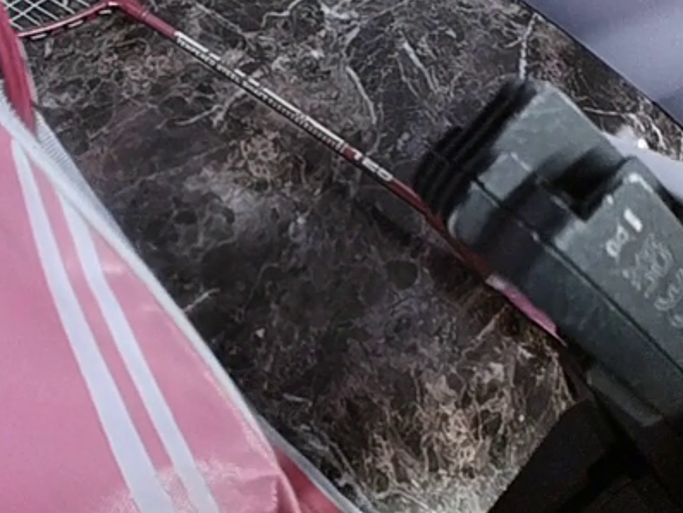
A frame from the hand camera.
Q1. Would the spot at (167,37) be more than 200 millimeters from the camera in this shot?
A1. yes

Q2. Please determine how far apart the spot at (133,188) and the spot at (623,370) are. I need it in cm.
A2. 23.2 centimeters

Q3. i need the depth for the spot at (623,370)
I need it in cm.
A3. 7.6 centimeters

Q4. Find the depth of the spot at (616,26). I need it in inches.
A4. 18.5 inches

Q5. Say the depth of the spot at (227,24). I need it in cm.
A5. 32.0 centimeters

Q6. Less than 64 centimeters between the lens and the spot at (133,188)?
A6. yes

